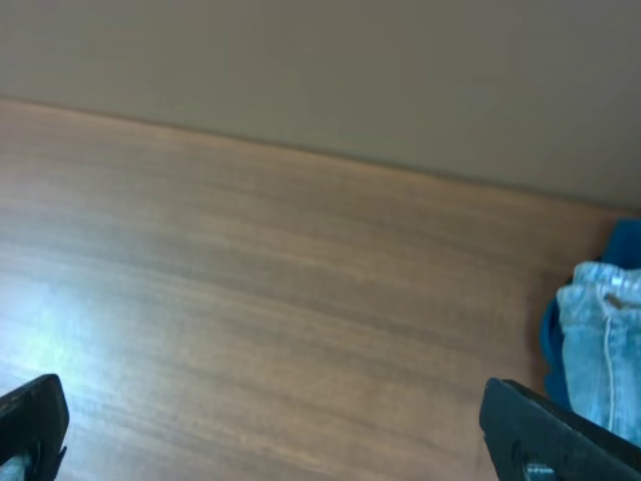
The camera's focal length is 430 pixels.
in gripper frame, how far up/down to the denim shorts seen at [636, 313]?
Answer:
down 0.156 m
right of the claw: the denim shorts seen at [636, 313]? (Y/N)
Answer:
Y
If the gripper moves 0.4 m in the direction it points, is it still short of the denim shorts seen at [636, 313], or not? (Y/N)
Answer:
N
